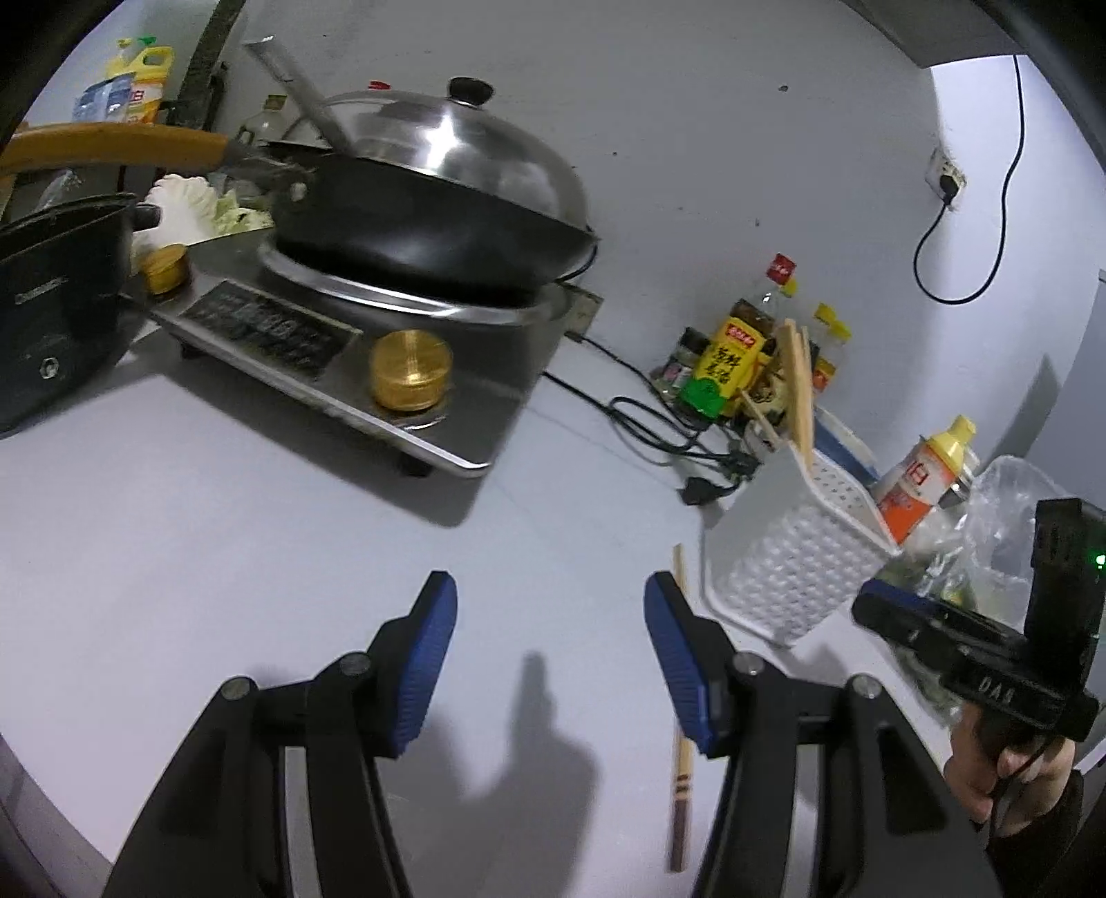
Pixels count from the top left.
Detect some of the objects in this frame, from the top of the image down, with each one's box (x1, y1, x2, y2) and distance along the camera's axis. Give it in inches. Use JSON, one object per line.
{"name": "silver pot lid", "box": [284, 77, 588, 229], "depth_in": 8.2}
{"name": "black pot", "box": [268, 142, 596, 305], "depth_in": 8.1}
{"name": "silver electric stove", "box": [133, 230, 571, 477], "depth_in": 8.1}
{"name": "sauce bottle", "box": [679, 255, 796, 422], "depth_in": 19.4}
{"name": "wooden chopstick", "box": [778, 318, 814, 471], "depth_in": 10.4}
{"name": "sauce bottle", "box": [812, 320, 852, 394], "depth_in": 21.0}
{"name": "white plastic basket", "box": [704, 443, 899, 646], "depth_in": 9.1}
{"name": "black power plug", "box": [679, 476, 737, 506], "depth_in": 14.7}

